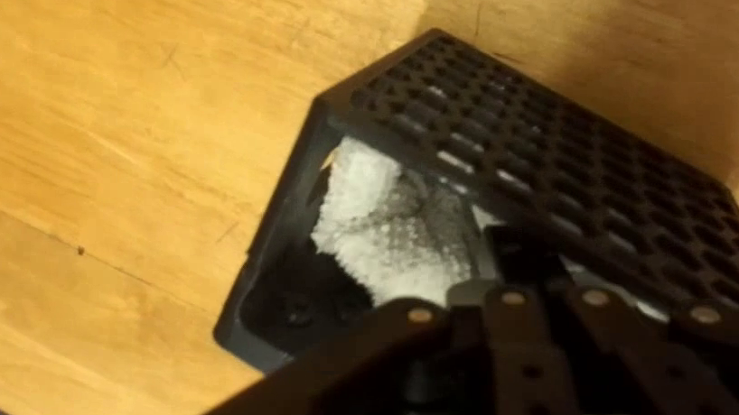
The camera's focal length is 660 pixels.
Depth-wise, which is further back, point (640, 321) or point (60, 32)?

Point (60, 32)

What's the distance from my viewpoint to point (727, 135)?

~25.2 cm

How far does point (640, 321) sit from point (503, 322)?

~2.5 cm

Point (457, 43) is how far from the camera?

~26.0 cm

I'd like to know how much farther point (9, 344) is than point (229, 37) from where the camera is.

~12.9 cm

